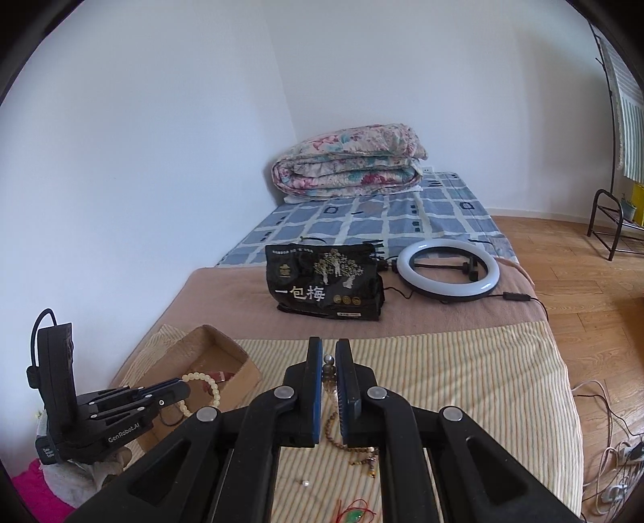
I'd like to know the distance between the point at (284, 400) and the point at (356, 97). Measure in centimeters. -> approximately 162.7 cm
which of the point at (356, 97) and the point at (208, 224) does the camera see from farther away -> the point at (356, 97)
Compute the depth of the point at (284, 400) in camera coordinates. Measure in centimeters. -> approximately 7.2 cm
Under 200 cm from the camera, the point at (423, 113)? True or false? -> true
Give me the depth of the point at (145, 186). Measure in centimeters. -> approximately 55.5 cm
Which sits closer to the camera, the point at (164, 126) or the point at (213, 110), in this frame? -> the point at (164, 126)
